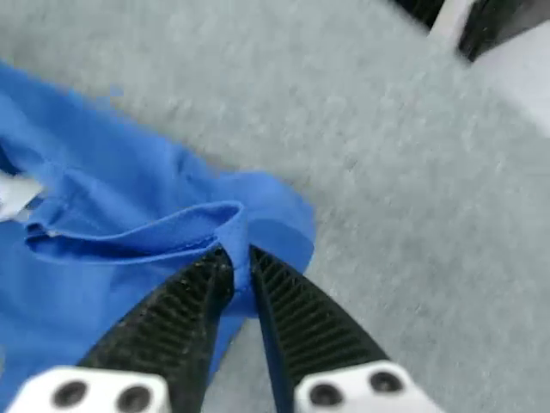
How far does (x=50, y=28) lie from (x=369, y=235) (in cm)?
29.0

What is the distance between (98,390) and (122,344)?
0.60 inches

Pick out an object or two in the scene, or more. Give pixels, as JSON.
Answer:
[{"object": "blue shirt", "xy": [113, 216]}]

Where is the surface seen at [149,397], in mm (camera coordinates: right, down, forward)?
(-22, 37, 73)

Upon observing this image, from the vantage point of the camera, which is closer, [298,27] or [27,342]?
[27,342]

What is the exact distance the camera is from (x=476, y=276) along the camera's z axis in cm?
35.2

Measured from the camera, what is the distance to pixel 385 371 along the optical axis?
7.9cm

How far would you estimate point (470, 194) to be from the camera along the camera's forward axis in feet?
1.156

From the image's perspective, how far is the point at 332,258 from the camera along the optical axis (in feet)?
1.043

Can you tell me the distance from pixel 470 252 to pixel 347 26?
22.5 cm

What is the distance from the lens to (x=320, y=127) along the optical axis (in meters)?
0.320

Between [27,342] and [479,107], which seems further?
[479,107]

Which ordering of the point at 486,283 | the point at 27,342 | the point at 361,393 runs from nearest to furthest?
the point at 361,393
the point at 27,342
the point at 486,283

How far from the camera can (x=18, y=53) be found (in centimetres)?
27.7

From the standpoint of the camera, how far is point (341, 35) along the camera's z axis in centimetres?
32.5

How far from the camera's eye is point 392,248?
0.333 metres

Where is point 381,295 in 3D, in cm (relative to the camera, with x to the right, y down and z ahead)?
(9.3, 7.9, 32.8)

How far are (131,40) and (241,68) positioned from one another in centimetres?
8.5
